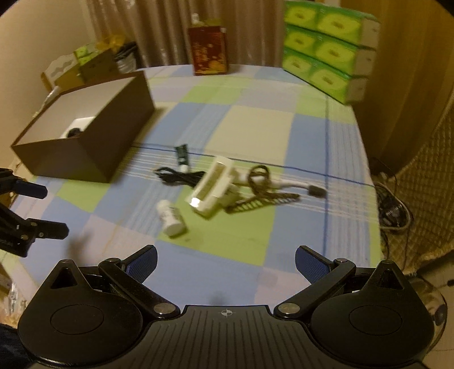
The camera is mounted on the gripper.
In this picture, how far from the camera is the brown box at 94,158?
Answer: It's about 30.9 centimetres away.
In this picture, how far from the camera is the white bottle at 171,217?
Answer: It's about 27.4 centimetres away.
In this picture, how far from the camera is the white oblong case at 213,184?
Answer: It's about 29.7 centimetres away.
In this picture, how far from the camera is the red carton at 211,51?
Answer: It's about 51.6 centimetres away.
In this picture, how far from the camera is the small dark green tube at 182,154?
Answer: It's about 37.1 centimetres away.
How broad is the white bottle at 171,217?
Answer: About 2.8 centimetres across.
